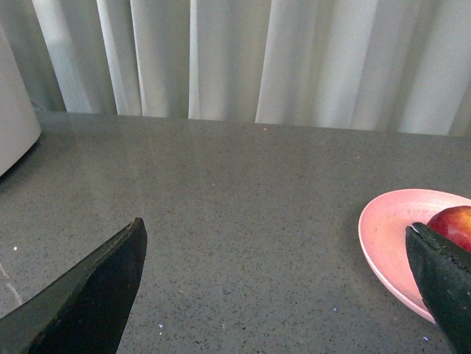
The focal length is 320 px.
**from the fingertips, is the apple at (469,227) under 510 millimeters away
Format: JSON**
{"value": true}

